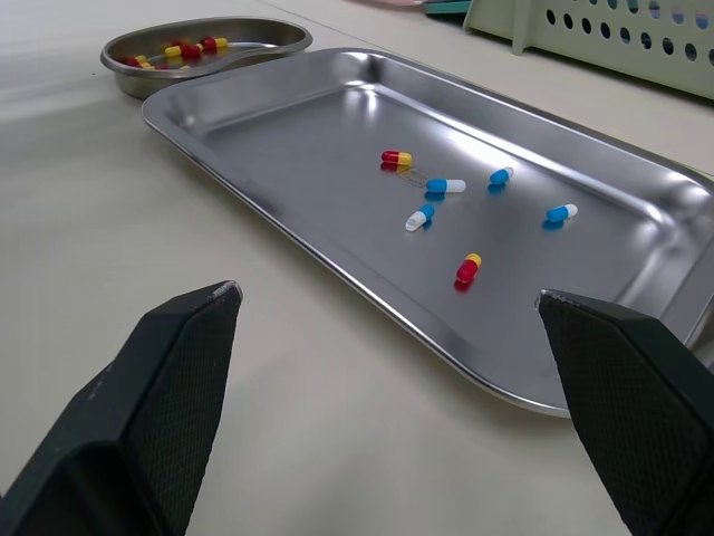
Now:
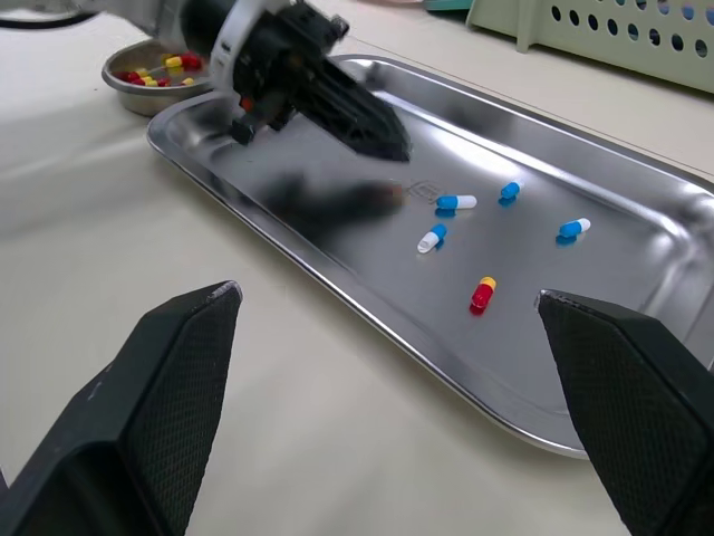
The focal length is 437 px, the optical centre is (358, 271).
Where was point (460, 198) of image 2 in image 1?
[449, 182]
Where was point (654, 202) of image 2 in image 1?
[640, 191]
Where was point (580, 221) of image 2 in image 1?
[567, 206]
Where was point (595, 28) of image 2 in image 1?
[588, 31]
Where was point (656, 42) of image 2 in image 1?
[647, 46]
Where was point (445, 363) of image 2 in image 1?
[427, 325]
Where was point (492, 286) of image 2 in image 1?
[477, 262]
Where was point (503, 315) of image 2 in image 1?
[488, 291]
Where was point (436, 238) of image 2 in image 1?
[424, 217]
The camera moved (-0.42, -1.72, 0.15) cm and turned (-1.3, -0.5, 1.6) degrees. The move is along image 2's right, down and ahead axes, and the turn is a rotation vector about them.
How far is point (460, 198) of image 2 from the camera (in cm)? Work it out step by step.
Same point in image 1: (449, 182)
Lens distortion: small
Without the rotation = (449, 182) rotated by (1.3, 0.5, -1.6) degrees = (451, 169)
Shift in y = 169 - 198 = -29 px
Pixels from centre = 169 - 271 = -102 px
Depth = (focal length × move down - pixels from centre × move ahead) / shift = (437 × (-1.72) - (-102) × 0.15) / (-29) = (-751.64 - (-15.3)) / (-29) = -736.34 / (-29) = 25.4 cm
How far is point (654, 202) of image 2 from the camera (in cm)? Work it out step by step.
Same point in image 1: (640, 191)
Lens distortion: small
Without the rotation = (640, 191) rotated by (1.3, 0.5, -1.6) degrees = (644, 172)
Shift in y = 172 - 202 = -30 px
Pixels from centre = 172 - 271 = -99 px
Depth = (focal length × move down - pixels from centre × move ahead) / shift = (437 × (-1.72) - (-99) × 0.15) / (-30) = (-751.64 - (-14.85)) / (-30) = -736.79 / (-30) = 24.6 cm
